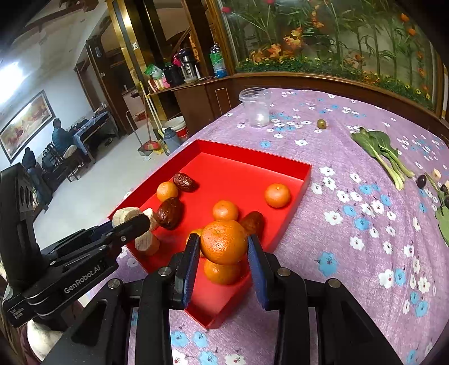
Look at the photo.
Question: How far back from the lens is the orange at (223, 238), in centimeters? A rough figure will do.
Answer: roughly 11 cm

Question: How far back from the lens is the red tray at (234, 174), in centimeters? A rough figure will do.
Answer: roughly 29 cm

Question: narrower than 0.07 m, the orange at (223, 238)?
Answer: yes

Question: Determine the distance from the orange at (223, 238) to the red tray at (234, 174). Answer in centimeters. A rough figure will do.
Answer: roughly 19 cm

